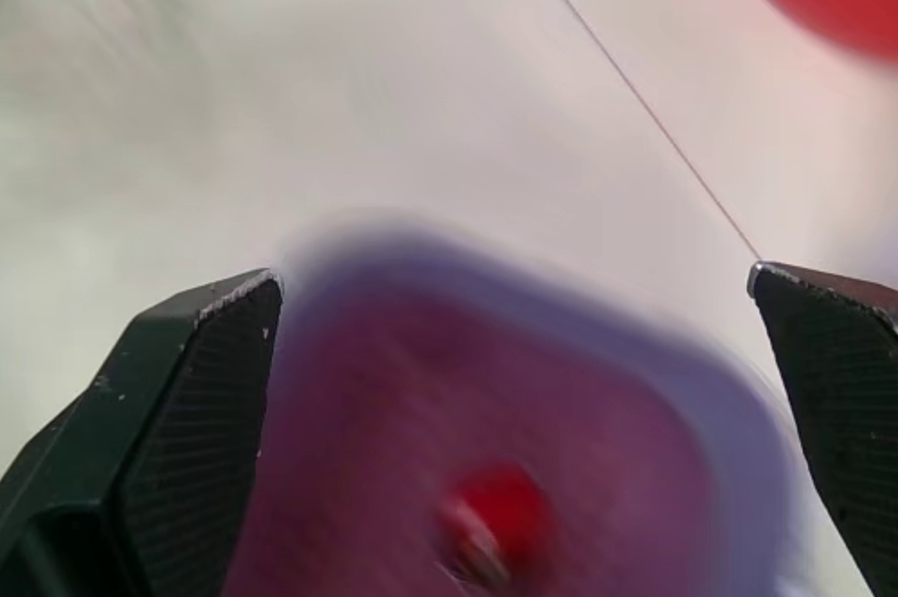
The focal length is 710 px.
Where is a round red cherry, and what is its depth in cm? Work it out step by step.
Location: (495, 516)
Opposite edges: (441, 525), (551, 525)
Apparent size = 551 - 441 = 110 px
Actual size ≈ 3.1 cm
Distance = focal length * actual size / apparent size = 710 * 3.1 / 110 = 20.0 cm
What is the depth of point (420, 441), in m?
0.20
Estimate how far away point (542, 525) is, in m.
0.20
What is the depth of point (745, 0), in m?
0.32
